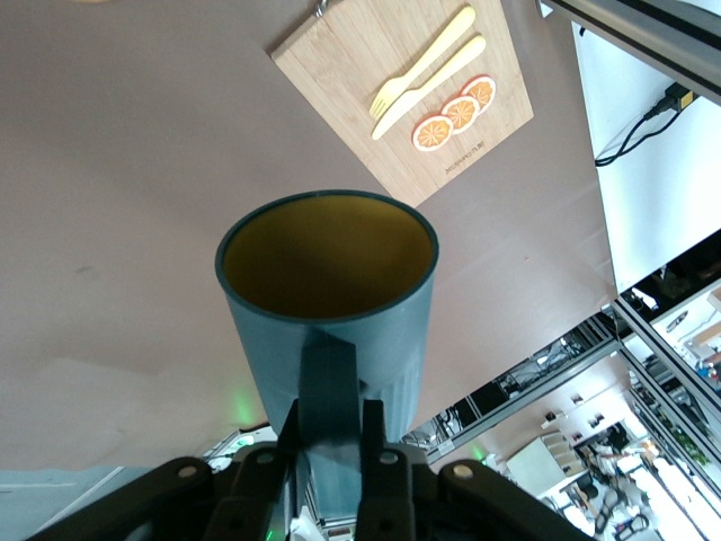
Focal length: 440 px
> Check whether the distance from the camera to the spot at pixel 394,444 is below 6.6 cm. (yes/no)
no
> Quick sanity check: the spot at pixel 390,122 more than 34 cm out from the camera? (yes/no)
yes
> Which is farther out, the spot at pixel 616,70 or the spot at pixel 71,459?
the spot at pixel 71,459
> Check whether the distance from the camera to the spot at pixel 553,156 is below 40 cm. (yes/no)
no
